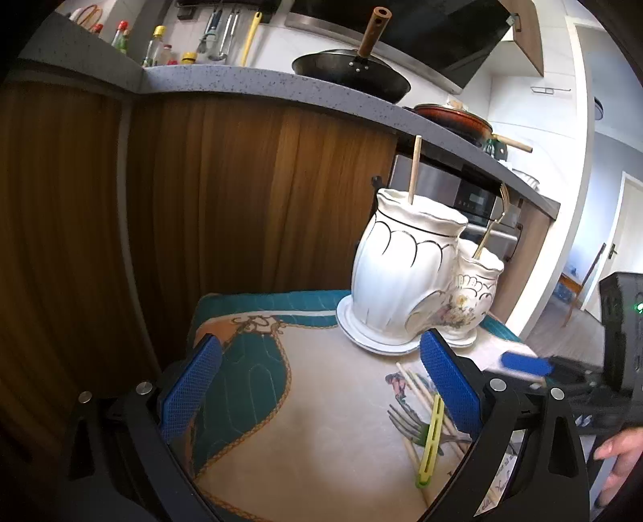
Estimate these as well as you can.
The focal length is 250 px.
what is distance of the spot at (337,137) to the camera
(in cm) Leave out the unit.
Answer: 37.5
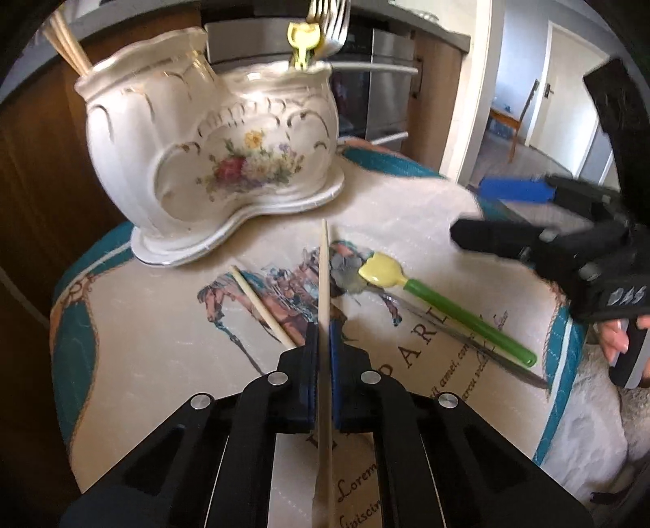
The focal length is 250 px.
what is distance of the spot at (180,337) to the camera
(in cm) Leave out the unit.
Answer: 13.1
